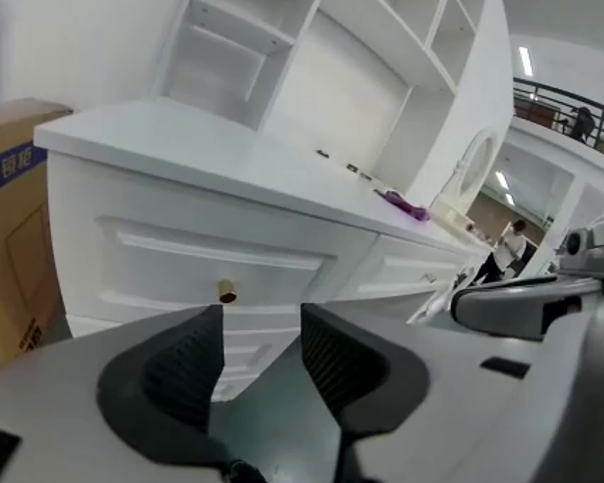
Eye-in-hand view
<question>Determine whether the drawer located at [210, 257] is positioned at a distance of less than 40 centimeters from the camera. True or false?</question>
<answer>True.</answer>
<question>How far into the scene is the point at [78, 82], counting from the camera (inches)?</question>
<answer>About 12 inches.</answer>
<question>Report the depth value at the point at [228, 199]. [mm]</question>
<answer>About 175 millimeters.</answer>
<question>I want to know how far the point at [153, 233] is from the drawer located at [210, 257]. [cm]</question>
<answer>About 6 centimeters.</answer>
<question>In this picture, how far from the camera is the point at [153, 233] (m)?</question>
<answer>About 0.17 meters.</answer>
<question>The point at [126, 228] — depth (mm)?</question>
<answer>About 151 millimeters.</answer>
